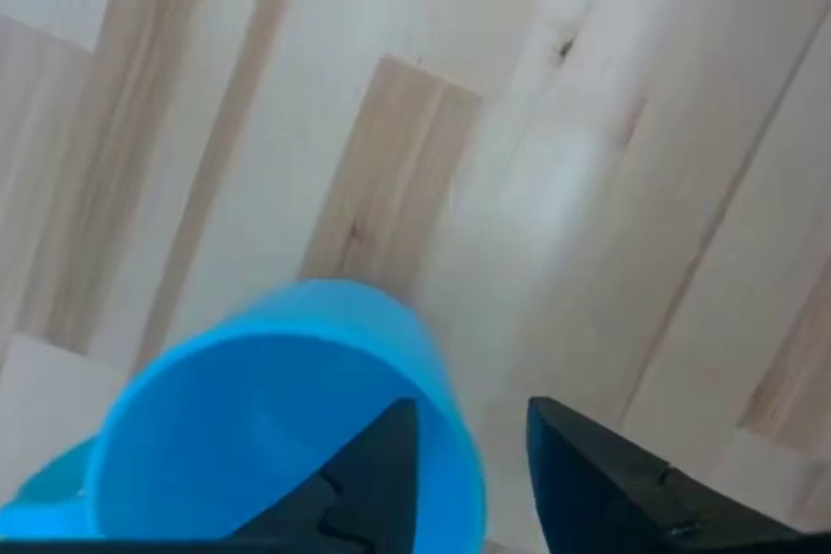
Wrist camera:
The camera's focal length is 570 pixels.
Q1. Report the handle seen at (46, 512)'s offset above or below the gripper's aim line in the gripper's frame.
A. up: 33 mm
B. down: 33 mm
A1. B. down: 33 mm

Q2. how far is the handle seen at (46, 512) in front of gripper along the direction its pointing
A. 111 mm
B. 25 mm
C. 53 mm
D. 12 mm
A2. D. 12 mm

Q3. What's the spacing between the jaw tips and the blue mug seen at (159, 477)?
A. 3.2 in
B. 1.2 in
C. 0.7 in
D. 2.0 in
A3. A. 3.2 in

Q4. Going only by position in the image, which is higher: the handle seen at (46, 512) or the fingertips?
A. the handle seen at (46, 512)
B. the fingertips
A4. B. the fingertips

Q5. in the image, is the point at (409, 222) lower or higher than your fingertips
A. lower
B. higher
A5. B. higher

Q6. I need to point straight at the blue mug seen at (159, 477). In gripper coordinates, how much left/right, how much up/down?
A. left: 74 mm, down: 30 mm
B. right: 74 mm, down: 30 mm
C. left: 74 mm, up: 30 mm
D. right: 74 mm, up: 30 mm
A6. A. left: 74 mm, down: 30 mm

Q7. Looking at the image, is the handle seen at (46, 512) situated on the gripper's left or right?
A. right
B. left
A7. B. left

